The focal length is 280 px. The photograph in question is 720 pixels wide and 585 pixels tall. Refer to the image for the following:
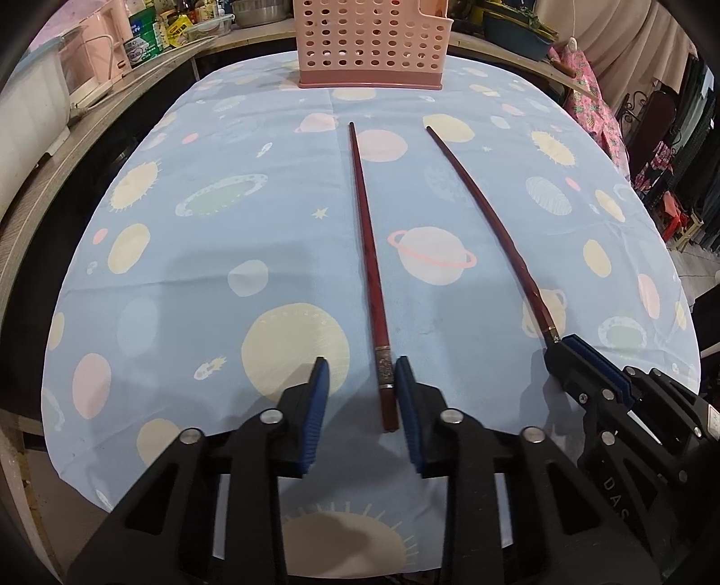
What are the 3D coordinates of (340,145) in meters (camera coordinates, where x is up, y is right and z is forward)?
(0.121, -0.017, 0.205)

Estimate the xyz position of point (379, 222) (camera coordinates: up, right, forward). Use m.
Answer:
(0.043, 0.011, 0.167)

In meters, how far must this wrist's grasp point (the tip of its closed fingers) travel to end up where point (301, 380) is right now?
0.029

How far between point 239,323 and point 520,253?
0.177m

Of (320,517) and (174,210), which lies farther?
(174,210)

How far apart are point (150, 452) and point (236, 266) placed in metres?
0.123

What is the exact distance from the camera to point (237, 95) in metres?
0.268

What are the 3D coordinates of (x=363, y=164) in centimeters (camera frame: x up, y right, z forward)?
(9.6, 0.2, 19.3)

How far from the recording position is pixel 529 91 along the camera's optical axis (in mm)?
341

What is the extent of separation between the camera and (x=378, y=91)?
0.261 m

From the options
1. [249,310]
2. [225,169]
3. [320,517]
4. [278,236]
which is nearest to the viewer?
[320,517]

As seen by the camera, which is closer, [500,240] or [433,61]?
[500,240]

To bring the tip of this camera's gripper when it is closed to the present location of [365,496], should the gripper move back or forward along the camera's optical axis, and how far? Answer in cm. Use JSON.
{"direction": "back", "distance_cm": 3.1}

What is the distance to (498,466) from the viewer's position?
6.2 centimetres

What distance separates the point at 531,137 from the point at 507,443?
0.320m

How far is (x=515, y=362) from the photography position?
0.425 feet

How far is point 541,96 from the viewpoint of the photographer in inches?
13.38

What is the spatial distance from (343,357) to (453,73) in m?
0.461

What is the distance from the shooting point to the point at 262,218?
0.168 metres

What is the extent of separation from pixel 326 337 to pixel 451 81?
15.58 inches

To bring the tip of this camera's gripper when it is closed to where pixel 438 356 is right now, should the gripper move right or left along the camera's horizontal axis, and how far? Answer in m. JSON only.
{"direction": "right", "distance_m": 0.038}

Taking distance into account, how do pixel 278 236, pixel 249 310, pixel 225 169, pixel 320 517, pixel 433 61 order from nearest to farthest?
pixel 320 517 → pixel 249 310 → pixel 278 236 → pixel 225 169 → pixel 433 61

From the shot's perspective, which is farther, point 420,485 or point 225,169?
point 225,169

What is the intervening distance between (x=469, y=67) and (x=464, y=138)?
325 millimetres

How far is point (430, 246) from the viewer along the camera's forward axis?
16.1 cm

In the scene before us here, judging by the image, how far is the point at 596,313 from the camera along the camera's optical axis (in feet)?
0.468

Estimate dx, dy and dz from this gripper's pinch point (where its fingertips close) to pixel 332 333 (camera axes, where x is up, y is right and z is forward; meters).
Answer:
(0.014, -0.014, 0.005)
